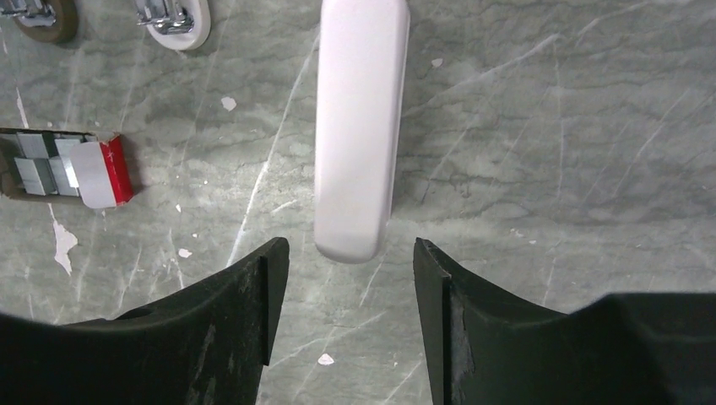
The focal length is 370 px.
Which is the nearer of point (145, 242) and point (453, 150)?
point (453, 150)

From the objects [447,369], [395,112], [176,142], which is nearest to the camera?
[447,369]

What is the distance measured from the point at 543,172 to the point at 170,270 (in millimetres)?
212

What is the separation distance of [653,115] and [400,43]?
0.112 metres

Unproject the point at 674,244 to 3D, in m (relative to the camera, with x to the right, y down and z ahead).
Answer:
(0.143, 0.020, 0.167)

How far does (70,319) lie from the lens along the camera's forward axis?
0.251 m

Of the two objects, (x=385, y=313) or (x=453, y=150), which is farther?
(x=385, y=313)

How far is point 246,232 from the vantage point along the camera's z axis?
0.200 metres

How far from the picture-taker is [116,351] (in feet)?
0.157

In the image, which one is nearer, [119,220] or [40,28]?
[40,28]

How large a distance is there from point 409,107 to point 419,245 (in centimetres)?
6.3

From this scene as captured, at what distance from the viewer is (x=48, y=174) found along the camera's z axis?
19.2 centimetres

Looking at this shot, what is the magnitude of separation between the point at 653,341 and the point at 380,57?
0.107m

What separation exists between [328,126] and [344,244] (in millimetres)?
47

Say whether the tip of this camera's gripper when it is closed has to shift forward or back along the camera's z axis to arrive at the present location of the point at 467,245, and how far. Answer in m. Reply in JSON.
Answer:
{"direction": "forward", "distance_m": 0.034}

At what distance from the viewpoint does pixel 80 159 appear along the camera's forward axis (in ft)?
0.580

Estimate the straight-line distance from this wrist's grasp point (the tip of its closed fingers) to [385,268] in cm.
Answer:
5.2

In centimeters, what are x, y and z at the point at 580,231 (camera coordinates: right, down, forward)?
(10.2, 1.5, 17.1)

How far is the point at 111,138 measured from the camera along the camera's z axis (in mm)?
181

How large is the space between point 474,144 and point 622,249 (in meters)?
0.087

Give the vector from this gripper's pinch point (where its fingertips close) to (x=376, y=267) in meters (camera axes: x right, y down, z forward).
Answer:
(0.012, 0.017, 0.047)

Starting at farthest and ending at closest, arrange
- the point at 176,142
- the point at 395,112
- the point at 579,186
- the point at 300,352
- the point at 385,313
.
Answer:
1. the point at 300,352
2. the point at 385,313
3. the point at 176,142
4. the point at 579,186
5. the point at 395,112

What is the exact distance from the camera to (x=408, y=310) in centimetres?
20.4

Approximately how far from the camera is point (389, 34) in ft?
0.381

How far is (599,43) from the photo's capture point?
141 mm

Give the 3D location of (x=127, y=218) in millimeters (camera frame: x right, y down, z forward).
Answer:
(-137, 10, 209)

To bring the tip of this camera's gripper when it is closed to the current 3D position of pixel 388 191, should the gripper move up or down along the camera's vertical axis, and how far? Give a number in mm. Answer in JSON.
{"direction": "up", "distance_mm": 22}
